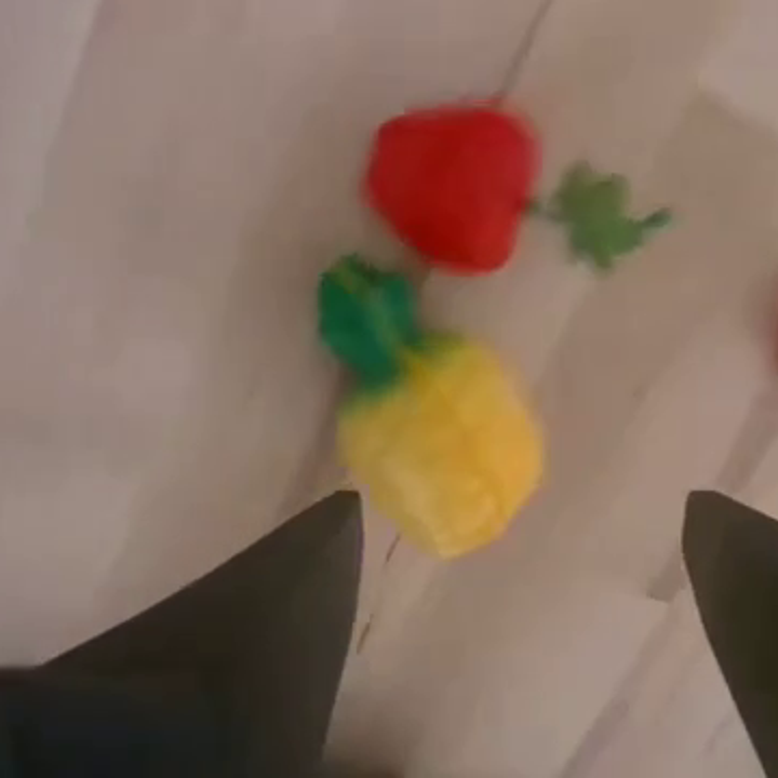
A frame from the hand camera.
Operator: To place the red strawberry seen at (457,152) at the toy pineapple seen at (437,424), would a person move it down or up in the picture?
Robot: Down
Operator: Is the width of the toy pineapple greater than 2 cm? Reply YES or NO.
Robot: YES
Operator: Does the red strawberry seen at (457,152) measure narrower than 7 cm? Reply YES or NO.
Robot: YES
